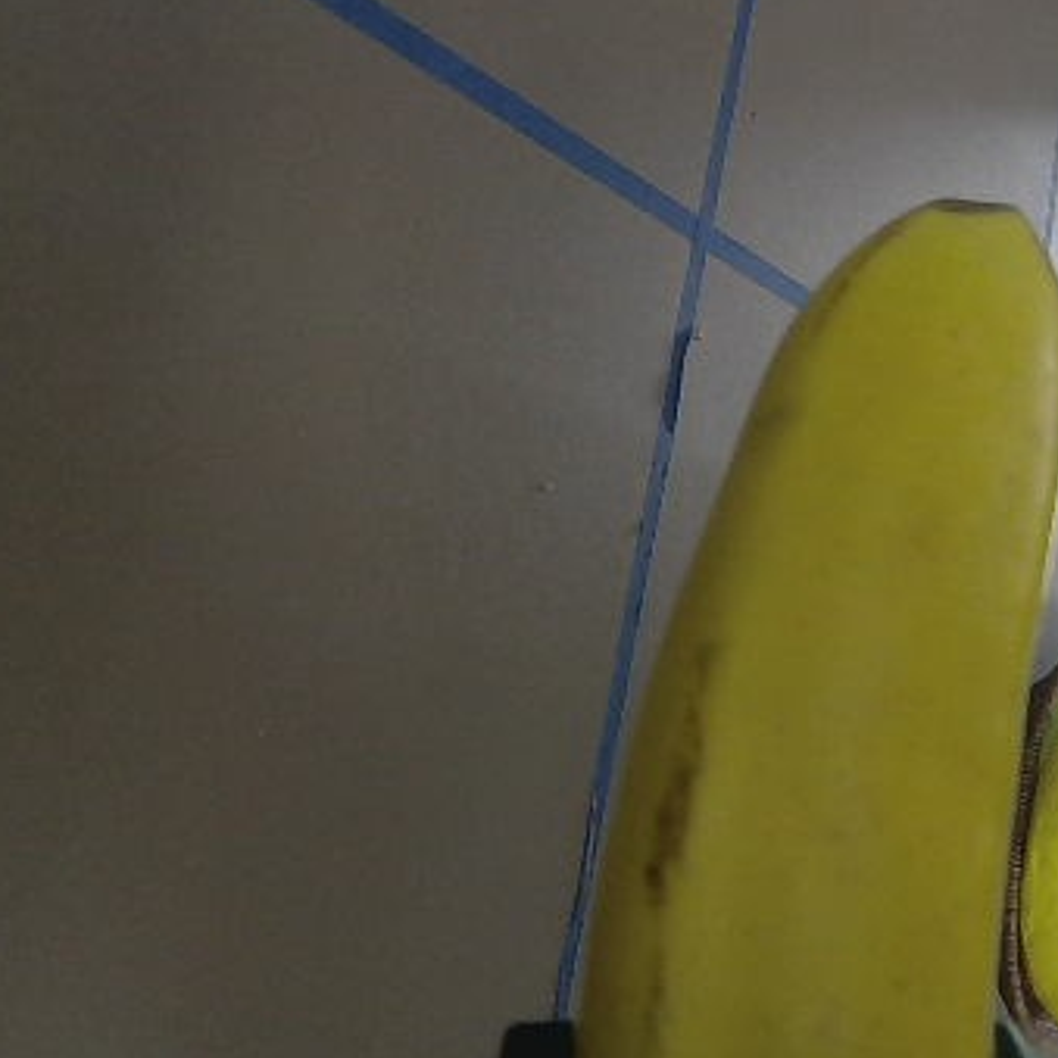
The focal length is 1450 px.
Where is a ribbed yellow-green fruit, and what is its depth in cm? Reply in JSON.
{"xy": [800, 891], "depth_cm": 13.5}
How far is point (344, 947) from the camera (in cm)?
40.3
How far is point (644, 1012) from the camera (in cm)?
13.5
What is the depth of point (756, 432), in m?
0.170
